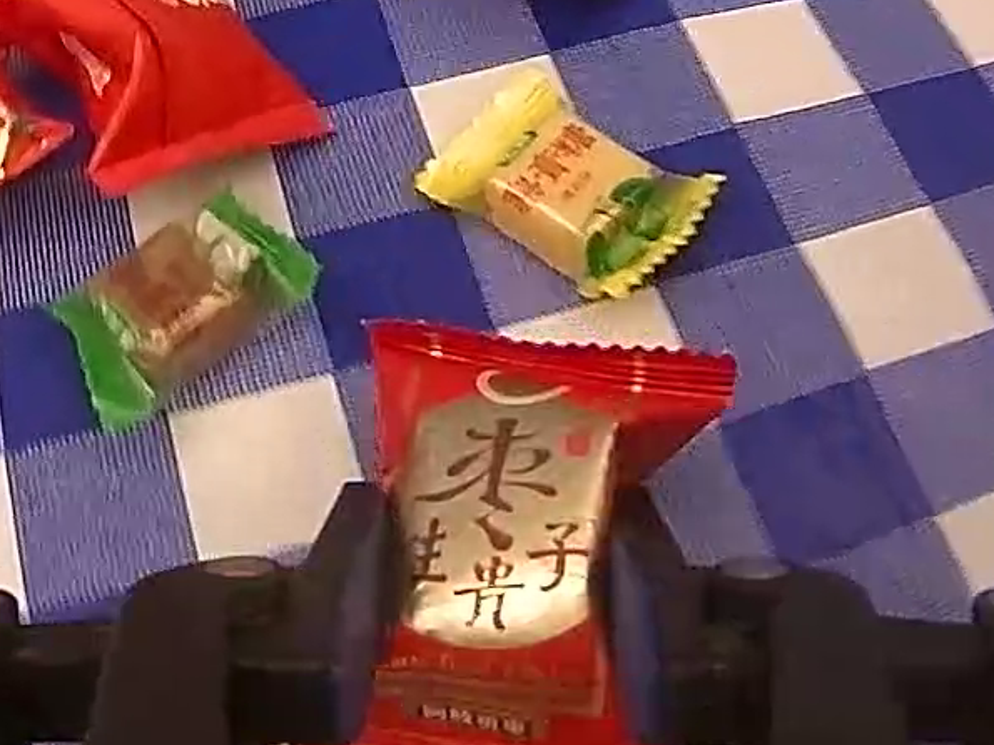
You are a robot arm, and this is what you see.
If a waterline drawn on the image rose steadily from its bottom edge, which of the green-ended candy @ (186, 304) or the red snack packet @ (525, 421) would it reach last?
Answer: the green-ended candy
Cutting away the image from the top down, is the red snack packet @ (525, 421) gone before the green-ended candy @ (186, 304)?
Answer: no
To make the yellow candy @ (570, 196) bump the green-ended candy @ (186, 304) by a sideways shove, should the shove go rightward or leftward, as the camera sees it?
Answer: leftward
